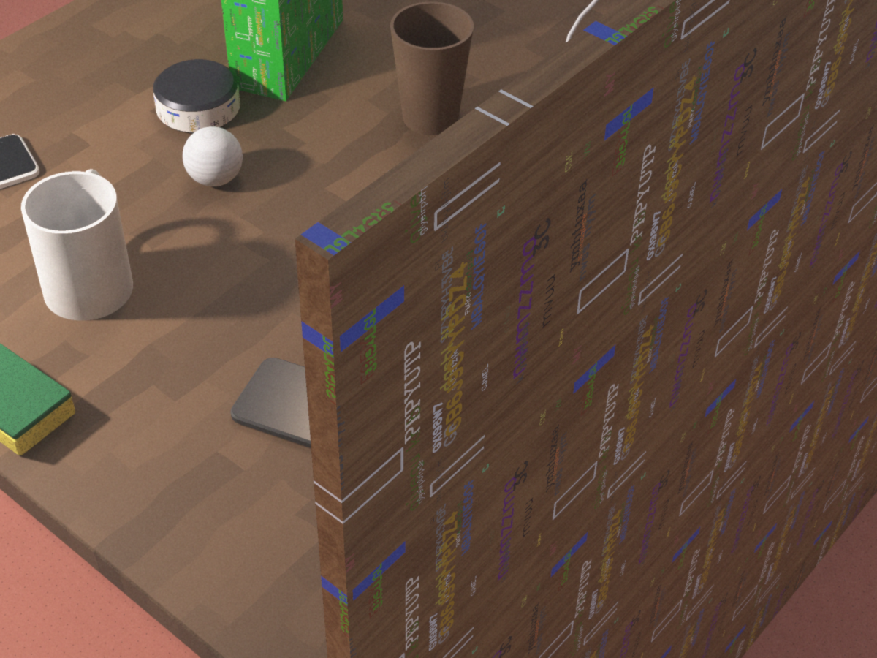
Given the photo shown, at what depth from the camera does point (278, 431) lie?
1189mm

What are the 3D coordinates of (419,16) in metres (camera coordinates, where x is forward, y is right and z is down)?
(1.440, -0.019, -0.309)

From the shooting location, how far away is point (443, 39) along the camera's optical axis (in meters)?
1.46

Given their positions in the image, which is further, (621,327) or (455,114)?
(455,114)

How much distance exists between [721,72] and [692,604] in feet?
2.51

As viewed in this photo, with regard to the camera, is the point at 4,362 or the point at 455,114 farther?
the point at 455,114

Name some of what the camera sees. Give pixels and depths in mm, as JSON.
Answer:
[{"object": "cup", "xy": [431, 68], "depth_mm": 1398}, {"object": "can", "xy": [196, 95], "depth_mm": 1452}]

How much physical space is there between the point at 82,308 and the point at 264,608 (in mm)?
347

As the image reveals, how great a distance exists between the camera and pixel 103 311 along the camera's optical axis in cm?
128.3

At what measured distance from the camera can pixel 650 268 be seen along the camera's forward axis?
930 millimetres

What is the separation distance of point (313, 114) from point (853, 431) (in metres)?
0.73

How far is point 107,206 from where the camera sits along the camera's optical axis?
1.28 meters

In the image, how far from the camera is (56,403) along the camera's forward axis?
3.876 ft

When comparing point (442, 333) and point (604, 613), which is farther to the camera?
point (604, 613)

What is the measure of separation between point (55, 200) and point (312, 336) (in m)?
0.67

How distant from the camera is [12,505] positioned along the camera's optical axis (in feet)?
6.57

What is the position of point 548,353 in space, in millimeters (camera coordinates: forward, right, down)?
(868, 66, 15)

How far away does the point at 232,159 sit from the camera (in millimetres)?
1379
